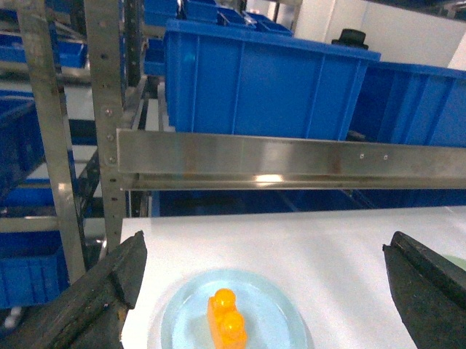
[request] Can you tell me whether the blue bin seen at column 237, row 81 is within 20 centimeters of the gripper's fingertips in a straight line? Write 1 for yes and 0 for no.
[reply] 0
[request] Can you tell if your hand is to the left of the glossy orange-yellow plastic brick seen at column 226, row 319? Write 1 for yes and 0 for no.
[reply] 0
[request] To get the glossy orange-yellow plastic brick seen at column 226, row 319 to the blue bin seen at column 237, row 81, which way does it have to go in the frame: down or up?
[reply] Up
